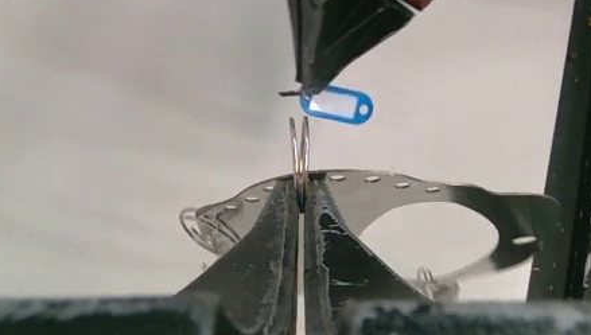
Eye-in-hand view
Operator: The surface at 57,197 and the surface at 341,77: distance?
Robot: Approximately 9.6 inches
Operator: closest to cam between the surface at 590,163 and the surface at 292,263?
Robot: The surface at 292,263
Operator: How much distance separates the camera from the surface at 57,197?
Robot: Approximately 17.7 inches
